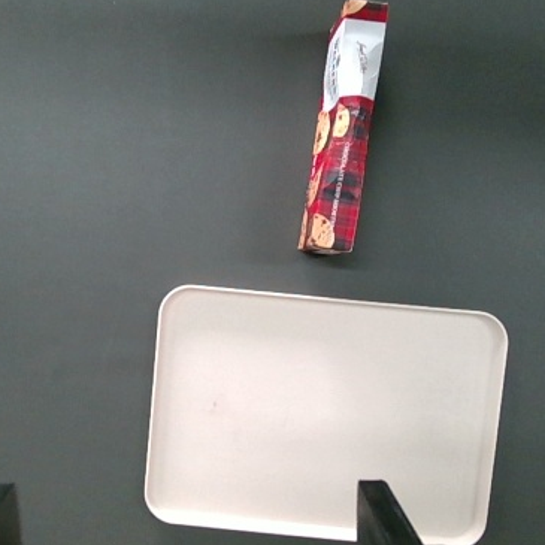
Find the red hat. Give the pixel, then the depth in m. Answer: There isn't a red hat in this view.
Range to the red cookie box? Answer in a sentence. Answer: The scene depth at the red cookie box is 0.531 metres.
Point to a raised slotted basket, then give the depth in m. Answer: I can't tell, because I don't see any raised slotted basket.
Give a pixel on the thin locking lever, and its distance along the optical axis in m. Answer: I can't spot any thin locking lever.
